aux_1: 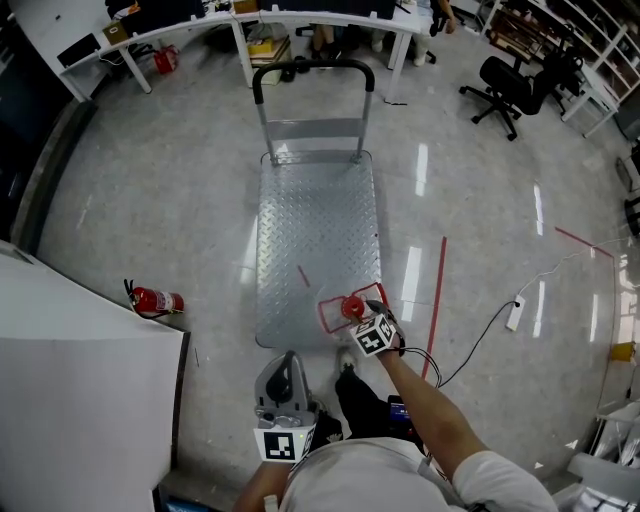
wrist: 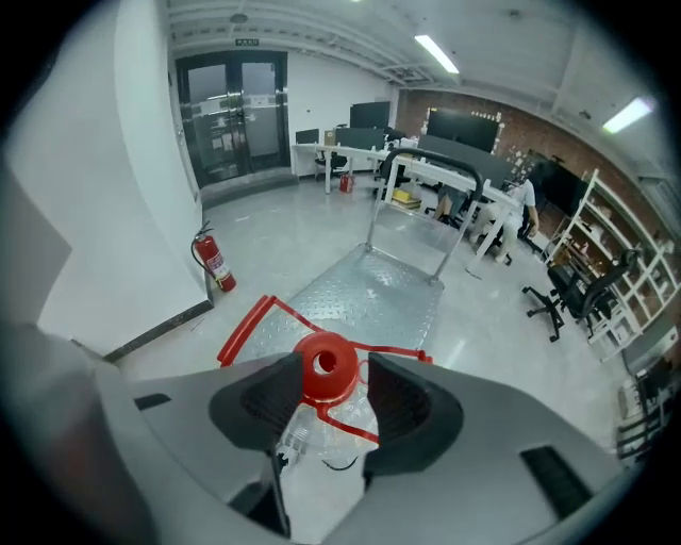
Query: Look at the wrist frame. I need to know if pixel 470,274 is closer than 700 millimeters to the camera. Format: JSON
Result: {"answer": false}
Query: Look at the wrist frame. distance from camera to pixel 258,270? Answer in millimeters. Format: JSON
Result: {"answer_mm": 1135}
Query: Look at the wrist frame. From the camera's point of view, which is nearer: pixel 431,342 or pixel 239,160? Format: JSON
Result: {"answer": "pixel 431,342"}
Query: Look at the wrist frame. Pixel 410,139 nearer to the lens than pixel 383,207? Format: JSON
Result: {"answer": false}
